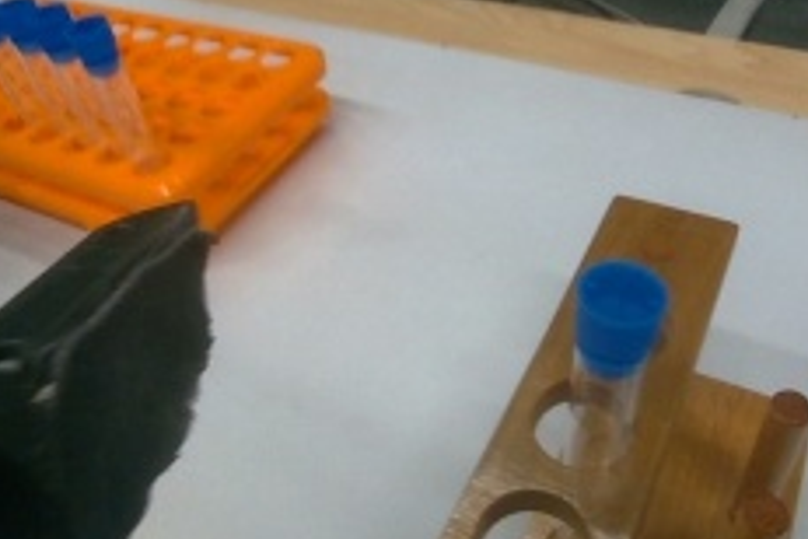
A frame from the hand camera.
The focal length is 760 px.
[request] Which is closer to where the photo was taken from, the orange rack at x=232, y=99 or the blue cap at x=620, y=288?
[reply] the blue cap
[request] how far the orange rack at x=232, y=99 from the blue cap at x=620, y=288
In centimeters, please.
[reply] 26.0 cm
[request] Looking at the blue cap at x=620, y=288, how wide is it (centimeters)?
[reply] 1.5 cm
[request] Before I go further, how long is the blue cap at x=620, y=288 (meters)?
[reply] 0.022 m
